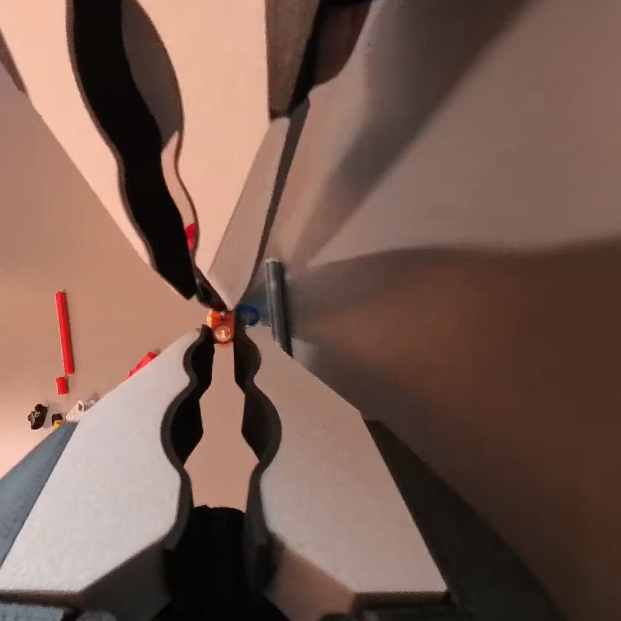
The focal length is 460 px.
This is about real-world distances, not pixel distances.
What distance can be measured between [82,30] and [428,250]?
9.4cm

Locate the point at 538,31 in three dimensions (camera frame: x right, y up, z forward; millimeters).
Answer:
(48, 60, 127)

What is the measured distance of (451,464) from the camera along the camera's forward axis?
121 mm

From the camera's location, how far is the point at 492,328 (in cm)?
12.2

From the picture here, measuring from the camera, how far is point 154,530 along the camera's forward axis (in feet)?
0.208

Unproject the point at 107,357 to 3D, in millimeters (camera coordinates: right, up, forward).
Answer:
(-102, -24, 212)

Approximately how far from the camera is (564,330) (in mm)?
114

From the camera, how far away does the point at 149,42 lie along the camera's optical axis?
111mm

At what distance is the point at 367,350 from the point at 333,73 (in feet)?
0.228

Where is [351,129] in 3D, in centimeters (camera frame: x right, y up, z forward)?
(1.0, 5.1, 15.1)

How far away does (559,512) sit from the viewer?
0.354 ft

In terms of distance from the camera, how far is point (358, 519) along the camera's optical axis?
7.2 cm

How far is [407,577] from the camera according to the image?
0.064m

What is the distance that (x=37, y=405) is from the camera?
0.240 m
